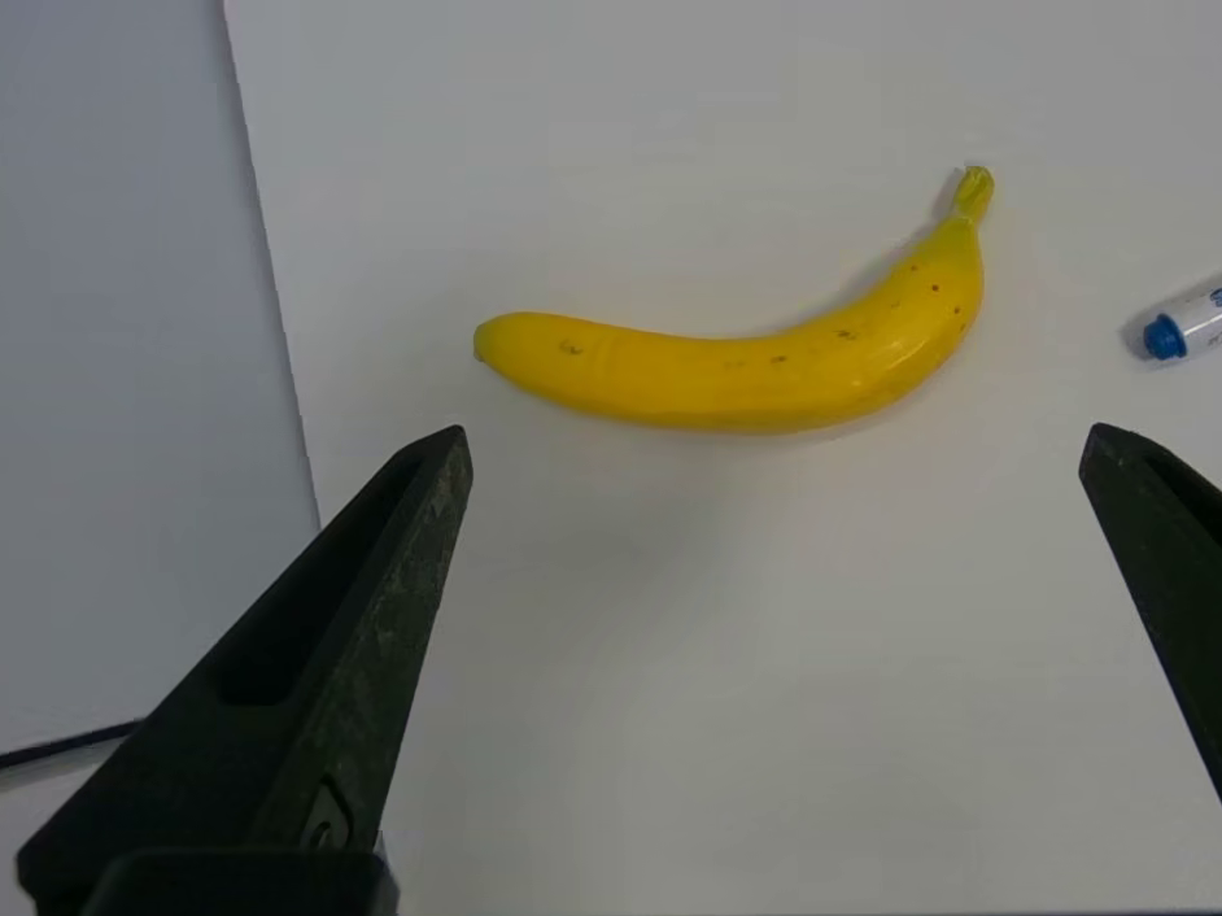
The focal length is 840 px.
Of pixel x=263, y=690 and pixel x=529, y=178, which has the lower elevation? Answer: pixel x=529, y=178
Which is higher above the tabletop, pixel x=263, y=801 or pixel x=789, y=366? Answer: pixel x=263, y=801
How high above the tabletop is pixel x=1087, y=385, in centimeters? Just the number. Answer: 0.0
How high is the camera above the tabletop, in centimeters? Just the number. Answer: 30.3
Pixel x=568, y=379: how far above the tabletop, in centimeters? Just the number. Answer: 3.5
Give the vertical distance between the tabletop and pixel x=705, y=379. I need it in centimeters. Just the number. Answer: 3.7
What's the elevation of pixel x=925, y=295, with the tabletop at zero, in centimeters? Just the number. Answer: 3.3
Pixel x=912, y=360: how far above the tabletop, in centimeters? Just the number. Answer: 3.1
